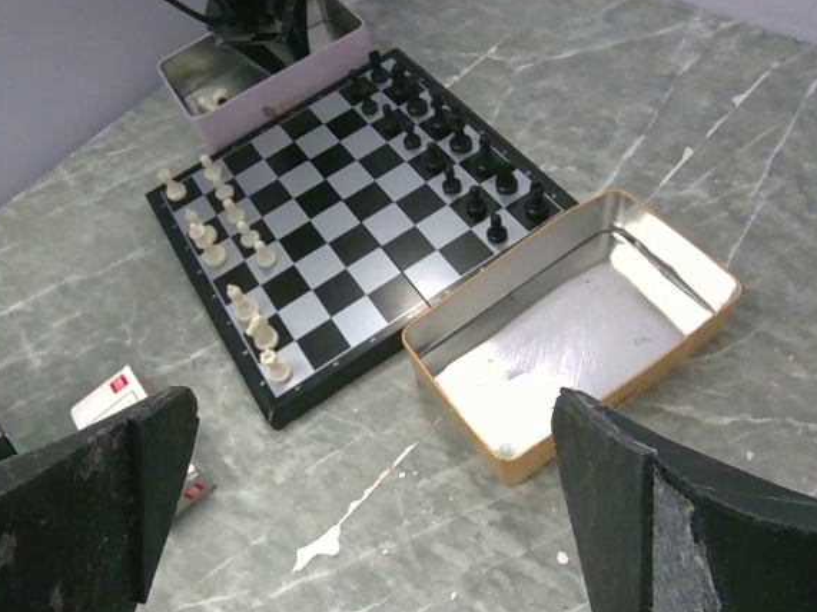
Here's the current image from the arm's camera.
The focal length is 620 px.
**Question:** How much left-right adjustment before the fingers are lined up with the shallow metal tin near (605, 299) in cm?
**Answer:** 15.5 centimeters to the right to line up with the shallow metal tin near (605, 299).

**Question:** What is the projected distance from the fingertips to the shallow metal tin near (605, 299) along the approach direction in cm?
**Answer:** 21.9 centimeters.

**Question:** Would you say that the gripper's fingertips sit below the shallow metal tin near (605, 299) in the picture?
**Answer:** Yes.

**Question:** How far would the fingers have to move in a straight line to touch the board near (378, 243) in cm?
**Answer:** Around 35.1 centimeters, I'd say.

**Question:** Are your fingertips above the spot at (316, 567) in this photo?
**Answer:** Yes.

